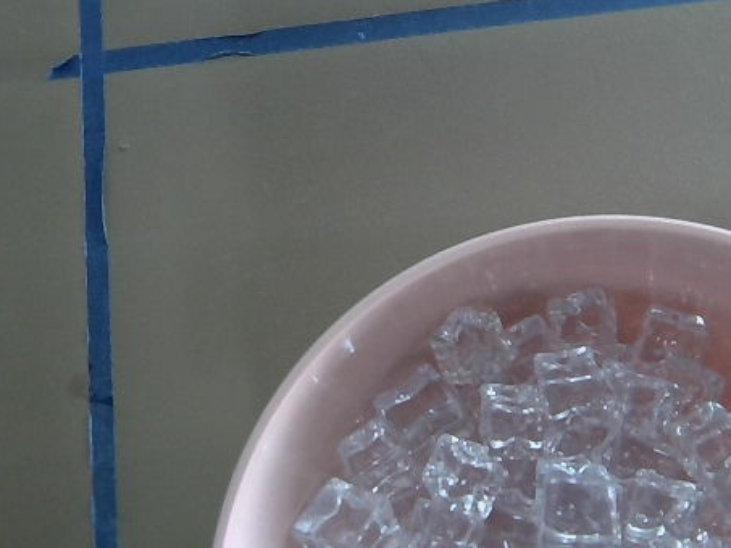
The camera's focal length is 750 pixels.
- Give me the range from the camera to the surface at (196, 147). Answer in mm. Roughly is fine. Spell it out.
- Three hundred eight millimetres.
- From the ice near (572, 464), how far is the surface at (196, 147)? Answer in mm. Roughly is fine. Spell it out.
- One hundred ninety millimetres.
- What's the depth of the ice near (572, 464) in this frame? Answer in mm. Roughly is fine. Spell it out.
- Two hundred thirty-three millimetres.
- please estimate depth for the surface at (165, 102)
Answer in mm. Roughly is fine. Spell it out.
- Three hundred twelve millimetres.
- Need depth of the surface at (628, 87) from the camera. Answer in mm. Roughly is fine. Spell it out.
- Two hundred eighty-four millimetres.
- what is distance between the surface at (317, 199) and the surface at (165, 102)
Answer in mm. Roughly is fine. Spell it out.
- Seventy-seven millimetres.
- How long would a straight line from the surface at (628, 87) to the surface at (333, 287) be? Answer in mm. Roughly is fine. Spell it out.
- One hundred thirty-nine millimetres.
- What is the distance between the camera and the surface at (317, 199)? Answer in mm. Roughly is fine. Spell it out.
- Three hundred millimetres.
